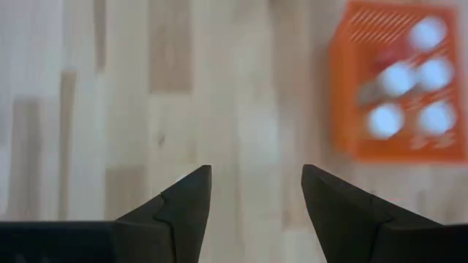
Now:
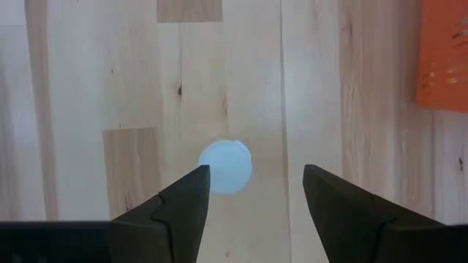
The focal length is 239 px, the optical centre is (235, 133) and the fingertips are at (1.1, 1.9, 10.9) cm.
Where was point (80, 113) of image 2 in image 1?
[89, 156]
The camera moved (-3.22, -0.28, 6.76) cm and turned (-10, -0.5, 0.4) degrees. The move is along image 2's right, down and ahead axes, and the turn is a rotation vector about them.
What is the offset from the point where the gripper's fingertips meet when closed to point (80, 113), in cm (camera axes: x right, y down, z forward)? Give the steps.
In image 1: (89, 156)
Lens distortion: small
Without the rotation = (89, 156) rotated by (10, 0.5, -0.4) degrees = (92, 115)
Parallax in x = 92 - 80 = 12 px
Pixels from centre = 92 - 235 = -143 px
Depth = (focal length * move right - pixels from centre * move ahead) / parallax = (239 * (-3.22) - (-143) * 6.76) / 12 = (-769.58 - (-966.68)) / 12 = 197.1 / 12 = 16.4 cm
Right of the camera = (x - centre x) * depth / focal length = (80 - 235) * 16.4 / 239 = -10.6 cm
Down from the camera = (y - centre y) * depth / focal length = (113 - 133) * 16.4 / 239 = -1.4 cm
Offset = (right, down, depth) - fingertips = (-10.6, -1.4, 16.4) - (1.1, 1.9, 10.9) = (-11.7, -3.3, 5.5) cm
Between the fingers? no
